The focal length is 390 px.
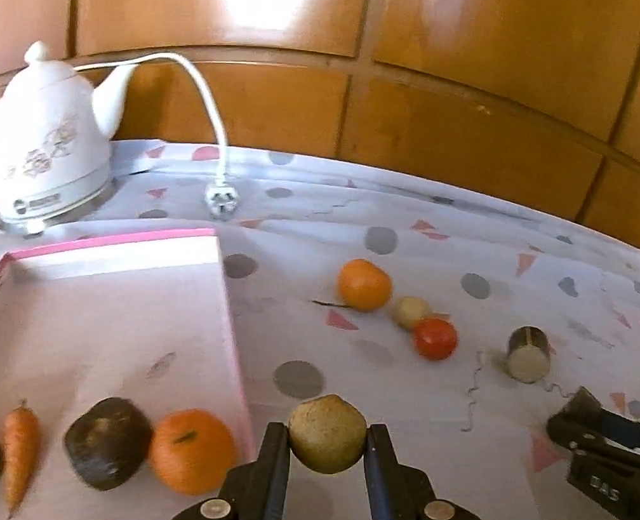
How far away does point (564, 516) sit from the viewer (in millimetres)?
159

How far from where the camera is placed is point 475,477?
0.596 ft

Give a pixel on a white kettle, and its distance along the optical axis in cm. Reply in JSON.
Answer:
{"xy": [46, 143], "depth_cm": 29.6}

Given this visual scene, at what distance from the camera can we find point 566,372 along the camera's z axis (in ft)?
0.895

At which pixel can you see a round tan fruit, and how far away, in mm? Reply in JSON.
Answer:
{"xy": [328, 432], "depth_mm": 104}

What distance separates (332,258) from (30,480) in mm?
277

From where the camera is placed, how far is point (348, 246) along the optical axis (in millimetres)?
352

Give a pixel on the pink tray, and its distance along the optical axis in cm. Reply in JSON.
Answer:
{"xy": [169, 323], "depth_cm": 24.2}

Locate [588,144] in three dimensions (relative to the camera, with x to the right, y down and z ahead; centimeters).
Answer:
(38.7, -19.0, 45.9)

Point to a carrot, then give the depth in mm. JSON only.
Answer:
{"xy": [21, 454], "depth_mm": 133}

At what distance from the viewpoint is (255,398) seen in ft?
0.672

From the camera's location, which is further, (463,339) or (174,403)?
(463,339)

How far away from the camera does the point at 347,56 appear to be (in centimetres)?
42.5

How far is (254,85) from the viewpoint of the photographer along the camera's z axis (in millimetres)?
445

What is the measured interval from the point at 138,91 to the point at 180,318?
354 mm

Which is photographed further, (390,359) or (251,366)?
(390,359)

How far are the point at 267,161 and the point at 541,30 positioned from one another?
39.6 centimetres

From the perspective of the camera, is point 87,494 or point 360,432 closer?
point 360,432

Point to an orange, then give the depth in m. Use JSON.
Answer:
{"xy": [193, 451], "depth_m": 0.138}

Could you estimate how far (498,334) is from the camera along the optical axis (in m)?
0.298

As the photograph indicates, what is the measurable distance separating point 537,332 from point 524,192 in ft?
1.044

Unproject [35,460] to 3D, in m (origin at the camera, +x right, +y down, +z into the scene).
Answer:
(-0.147, 0.093, 0.140)
